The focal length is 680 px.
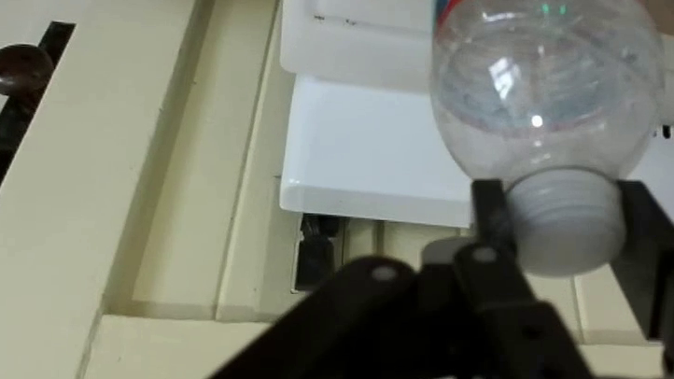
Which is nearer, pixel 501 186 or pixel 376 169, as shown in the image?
pixel 501 186

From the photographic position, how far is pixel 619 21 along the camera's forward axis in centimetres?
16.0

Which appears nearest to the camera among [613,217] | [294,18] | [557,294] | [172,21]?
[613,217]

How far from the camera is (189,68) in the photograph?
592mm

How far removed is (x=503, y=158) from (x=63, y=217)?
0.392 meters

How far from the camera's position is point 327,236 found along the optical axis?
1.587ft

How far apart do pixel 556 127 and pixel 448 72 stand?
0.033 metres

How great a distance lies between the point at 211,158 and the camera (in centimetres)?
54.6

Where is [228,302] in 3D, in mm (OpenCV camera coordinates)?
(-70, 75, 473)

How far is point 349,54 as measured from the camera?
438 mm

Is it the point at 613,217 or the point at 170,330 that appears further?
the point at 170,330

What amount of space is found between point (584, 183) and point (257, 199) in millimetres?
389

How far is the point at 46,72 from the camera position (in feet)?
2.151

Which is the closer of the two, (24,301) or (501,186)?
(501,186)

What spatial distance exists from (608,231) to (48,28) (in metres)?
0.737

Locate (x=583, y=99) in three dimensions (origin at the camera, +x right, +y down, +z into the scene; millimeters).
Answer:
(59, -22, 158)

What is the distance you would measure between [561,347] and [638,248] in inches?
2.30

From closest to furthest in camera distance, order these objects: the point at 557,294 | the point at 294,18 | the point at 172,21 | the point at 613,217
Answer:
the point at 613,217 < the point at 294,18 < the point at 557,294 < the point at 172,21

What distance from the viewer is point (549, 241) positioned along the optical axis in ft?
0.499

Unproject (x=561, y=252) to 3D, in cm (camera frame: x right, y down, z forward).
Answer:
(5.2, 1.5, 15.3)

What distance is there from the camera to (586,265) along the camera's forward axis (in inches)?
6.10

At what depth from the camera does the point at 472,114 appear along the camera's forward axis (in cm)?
16.9

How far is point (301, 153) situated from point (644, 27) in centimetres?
31.4
